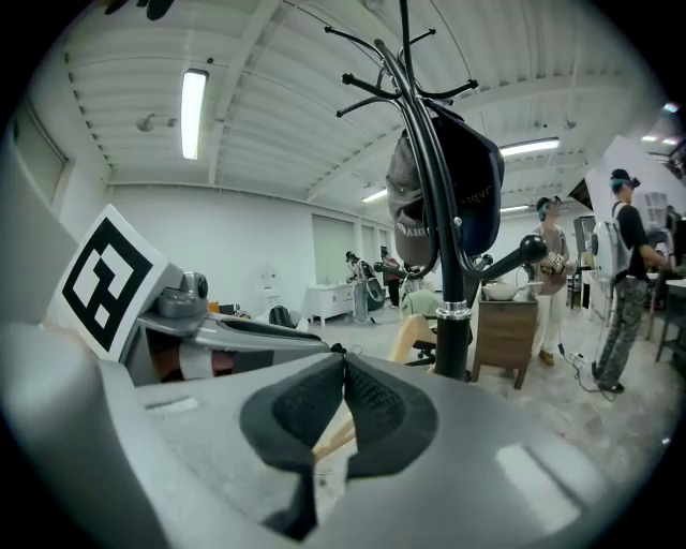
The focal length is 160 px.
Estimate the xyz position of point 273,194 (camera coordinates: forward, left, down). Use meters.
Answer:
(2.934, 1.421, -1.627)

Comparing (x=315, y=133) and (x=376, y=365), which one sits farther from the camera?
(x=315, y=133)

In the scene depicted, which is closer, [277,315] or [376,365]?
[376,365]

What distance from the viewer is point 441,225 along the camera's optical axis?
0.212 m

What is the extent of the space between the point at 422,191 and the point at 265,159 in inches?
115.66

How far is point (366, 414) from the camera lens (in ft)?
0.258

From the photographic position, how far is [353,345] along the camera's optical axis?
2.299 meters

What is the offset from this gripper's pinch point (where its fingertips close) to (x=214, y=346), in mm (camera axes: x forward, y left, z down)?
(-31, 69, -11)

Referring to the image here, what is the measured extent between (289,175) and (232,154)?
1.095 m

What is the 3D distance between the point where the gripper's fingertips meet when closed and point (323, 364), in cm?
1.8

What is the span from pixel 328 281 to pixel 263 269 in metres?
1.561

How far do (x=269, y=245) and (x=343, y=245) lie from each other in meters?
1.946

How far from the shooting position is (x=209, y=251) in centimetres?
233.7

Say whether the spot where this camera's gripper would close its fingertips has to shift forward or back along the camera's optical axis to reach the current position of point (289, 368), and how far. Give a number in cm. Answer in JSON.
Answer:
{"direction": "back", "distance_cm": 2.9}

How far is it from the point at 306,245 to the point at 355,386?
3638mm

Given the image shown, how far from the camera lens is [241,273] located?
2.669 metres

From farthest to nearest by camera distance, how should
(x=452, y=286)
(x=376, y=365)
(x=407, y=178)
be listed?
(x=407, y=178), (x=452, y=286), (x=376, y=365)

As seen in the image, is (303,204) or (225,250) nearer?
(225,250)

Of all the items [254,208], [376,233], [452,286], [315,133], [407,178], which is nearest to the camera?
[452,286]

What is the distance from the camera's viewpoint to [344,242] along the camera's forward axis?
431.4cm

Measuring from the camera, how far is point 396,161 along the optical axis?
294 millimetres

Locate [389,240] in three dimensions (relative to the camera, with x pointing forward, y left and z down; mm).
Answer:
(5208, -1506, -1139)

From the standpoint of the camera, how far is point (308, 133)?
178.7 centimetres

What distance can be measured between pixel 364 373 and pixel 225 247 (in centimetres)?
328.8

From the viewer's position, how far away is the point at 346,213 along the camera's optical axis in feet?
14.179

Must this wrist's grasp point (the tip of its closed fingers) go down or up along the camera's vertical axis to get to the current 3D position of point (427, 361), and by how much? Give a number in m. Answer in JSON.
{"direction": "down", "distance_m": 0.826}

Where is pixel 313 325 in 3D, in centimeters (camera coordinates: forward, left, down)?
(338.3, 66.2, 108.9)
